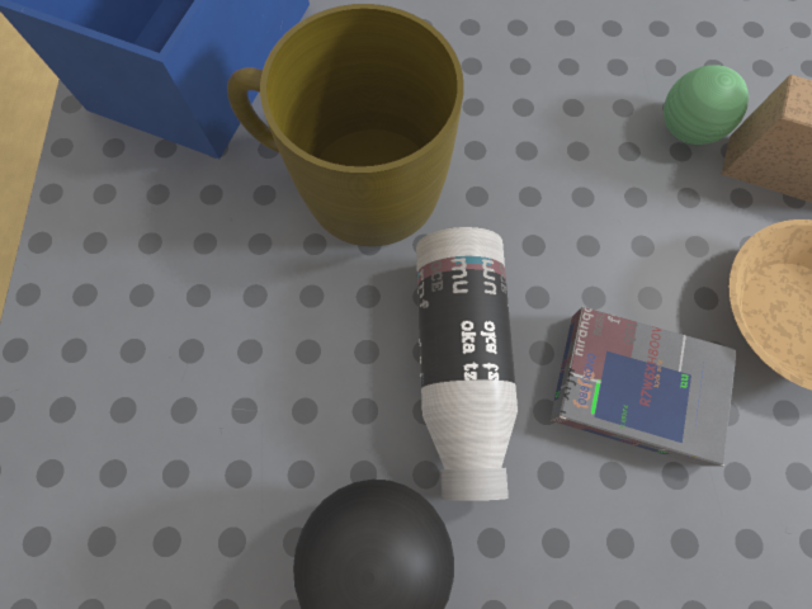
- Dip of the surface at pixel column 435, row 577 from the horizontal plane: 48°
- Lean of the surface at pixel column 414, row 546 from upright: 54°
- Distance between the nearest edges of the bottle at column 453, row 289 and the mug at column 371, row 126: 13 mm
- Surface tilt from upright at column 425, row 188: 2°
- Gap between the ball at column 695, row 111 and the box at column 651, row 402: 118 mm
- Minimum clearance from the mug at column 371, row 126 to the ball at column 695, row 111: 132 mm
